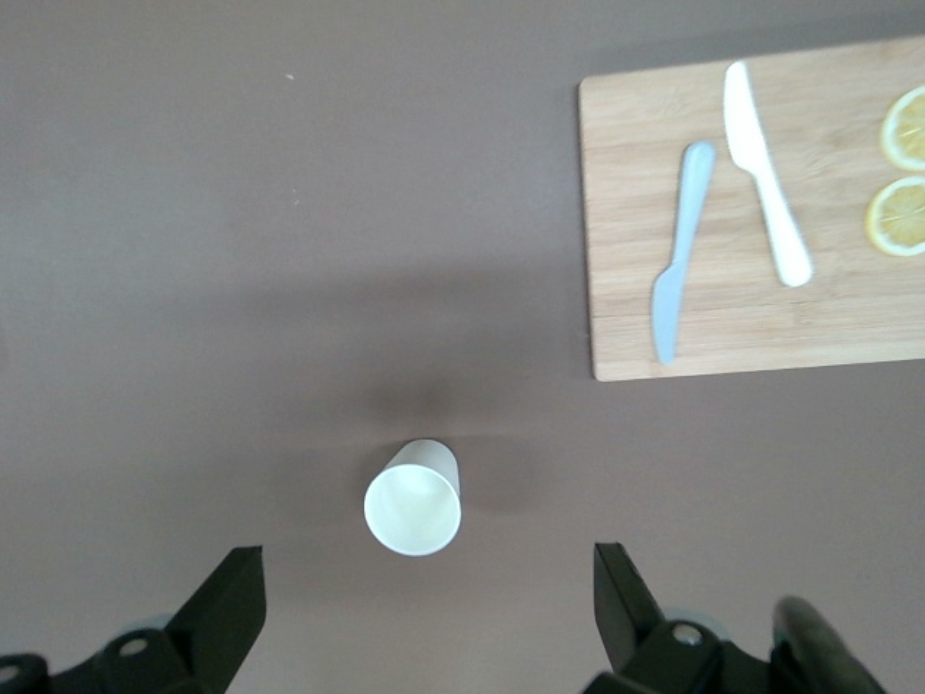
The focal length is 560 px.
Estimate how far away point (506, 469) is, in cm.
50.9
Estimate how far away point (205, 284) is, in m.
0.49
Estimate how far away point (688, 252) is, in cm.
44.8
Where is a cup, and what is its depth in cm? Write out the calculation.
Pixel: (412, 506)
Edges: (412, 441), (412, 555)
Span in pixels = 555 - 441 = 114 px
True span: about 9.4 cm
Distance = focal length * true span / span in pixels = 560 * 9.4 / 114 = 46.2 cm
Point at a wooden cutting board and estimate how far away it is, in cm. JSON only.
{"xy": [824, 100], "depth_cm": 42.1}
